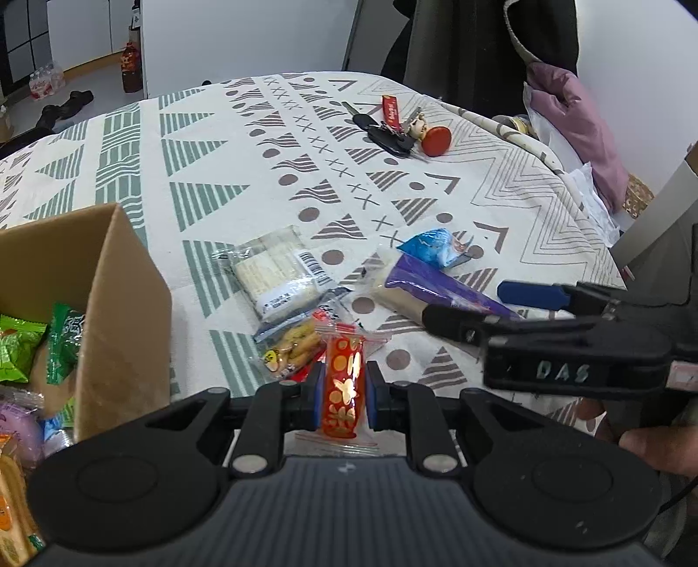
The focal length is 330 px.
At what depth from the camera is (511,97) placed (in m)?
0.52

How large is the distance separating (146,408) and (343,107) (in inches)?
16.56

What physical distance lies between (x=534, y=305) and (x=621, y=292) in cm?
6.8

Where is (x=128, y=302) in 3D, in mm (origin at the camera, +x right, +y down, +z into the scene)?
(-93, 5, 118)

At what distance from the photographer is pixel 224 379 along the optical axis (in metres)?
0.18

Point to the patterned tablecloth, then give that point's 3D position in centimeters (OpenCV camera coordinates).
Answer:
(244,175), at (-9.6, -11.2, 28.9)

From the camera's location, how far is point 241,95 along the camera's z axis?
38.0 cm

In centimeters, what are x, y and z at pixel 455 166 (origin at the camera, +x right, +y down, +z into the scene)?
(13.7, -15.4, 36.5)

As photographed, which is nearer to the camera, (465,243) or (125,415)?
(125,415)

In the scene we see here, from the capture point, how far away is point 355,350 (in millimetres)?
147

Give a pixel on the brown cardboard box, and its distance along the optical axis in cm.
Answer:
(118, 301), 10.9 cm

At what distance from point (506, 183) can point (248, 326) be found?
1.085 ft

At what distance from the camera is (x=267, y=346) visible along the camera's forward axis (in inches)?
7.62

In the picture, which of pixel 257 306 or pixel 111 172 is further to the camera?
pixel 111 172

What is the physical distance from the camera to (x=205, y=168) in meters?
0.29

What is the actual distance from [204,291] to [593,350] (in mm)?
228

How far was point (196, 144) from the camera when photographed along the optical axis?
1.011ft

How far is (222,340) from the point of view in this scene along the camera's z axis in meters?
0.20

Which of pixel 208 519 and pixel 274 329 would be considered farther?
pixel 274 329
